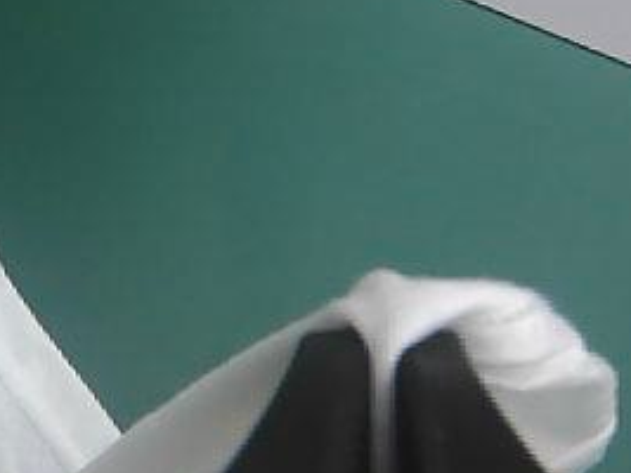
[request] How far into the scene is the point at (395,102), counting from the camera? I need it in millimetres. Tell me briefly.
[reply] Roughly 532 millimetres from the viewpoint.
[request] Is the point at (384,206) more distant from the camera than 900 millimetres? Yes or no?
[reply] no
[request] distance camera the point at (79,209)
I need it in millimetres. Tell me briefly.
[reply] 488 millimetres from the camera.
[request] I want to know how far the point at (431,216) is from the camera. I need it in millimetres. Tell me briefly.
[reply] Maybe 508 millimetres.
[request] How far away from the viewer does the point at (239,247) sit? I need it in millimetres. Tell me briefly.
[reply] Roughly 490 millimetres.
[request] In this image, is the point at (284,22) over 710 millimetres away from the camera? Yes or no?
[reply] no
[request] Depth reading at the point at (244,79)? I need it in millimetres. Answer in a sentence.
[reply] It's roughly 526 millimetres from the lens.
